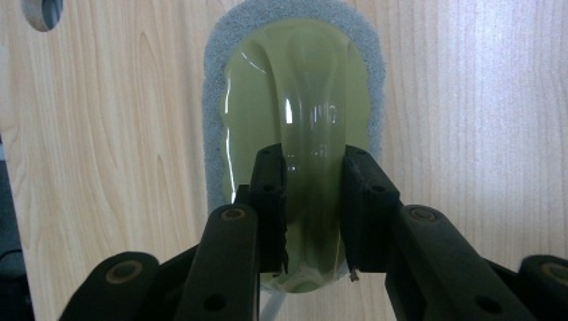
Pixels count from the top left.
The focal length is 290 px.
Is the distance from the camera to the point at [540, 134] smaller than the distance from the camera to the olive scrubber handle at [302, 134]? no
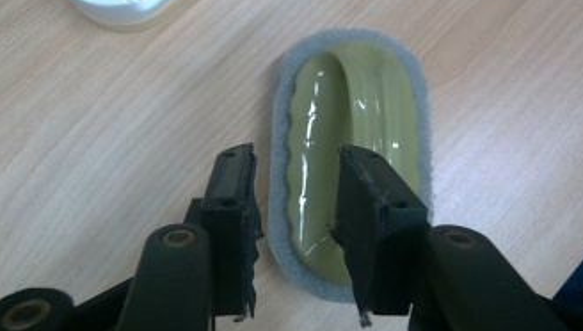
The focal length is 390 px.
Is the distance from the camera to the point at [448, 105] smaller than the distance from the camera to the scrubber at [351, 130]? no
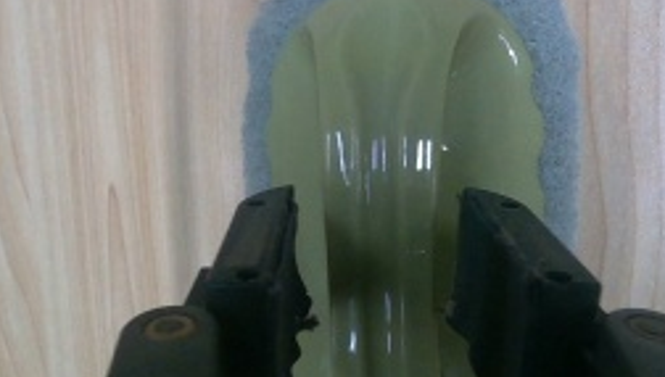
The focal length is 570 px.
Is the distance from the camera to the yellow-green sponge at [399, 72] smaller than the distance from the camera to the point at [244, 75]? yes
